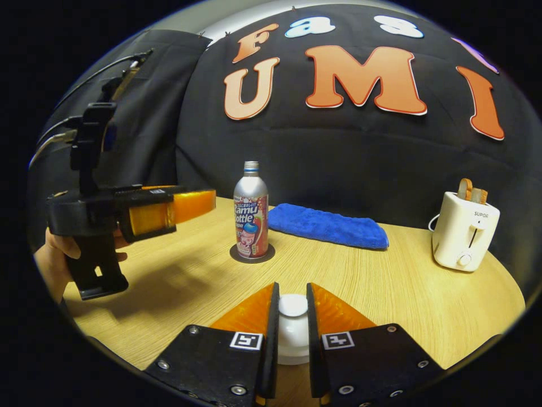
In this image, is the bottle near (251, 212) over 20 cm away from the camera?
Yes
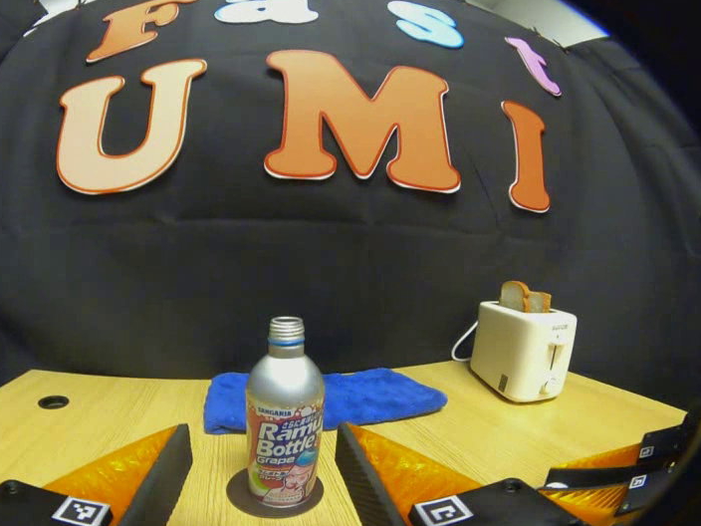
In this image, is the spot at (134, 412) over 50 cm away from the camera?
No
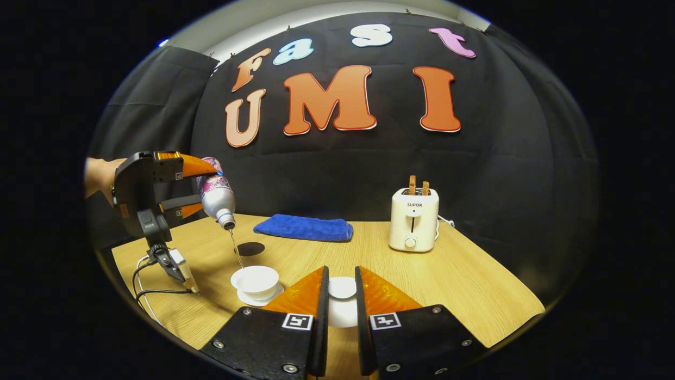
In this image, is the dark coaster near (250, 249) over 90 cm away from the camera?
No
